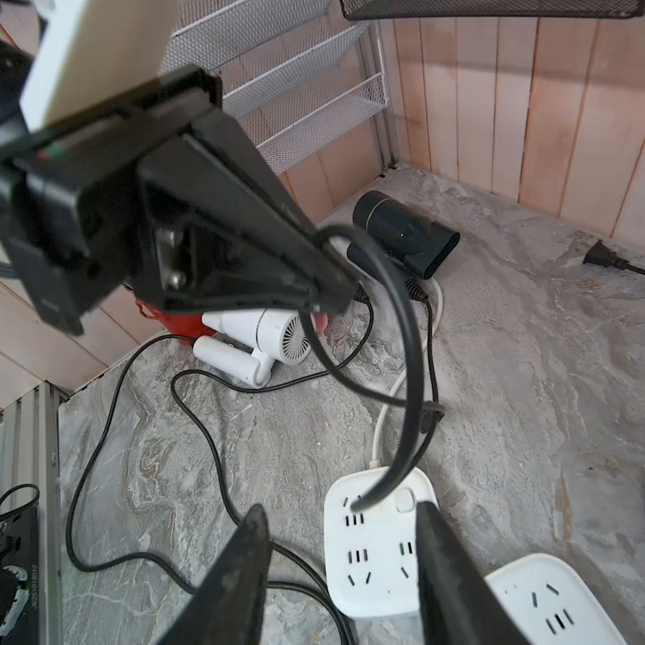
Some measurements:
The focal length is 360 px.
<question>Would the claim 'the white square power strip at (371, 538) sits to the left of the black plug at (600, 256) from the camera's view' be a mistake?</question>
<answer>no</answer>
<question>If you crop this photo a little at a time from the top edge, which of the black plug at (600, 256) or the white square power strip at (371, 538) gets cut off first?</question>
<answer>the black plug</answer>
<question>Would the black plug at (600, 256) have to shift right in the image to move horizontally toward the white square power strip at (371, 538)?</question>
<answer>no</answer>
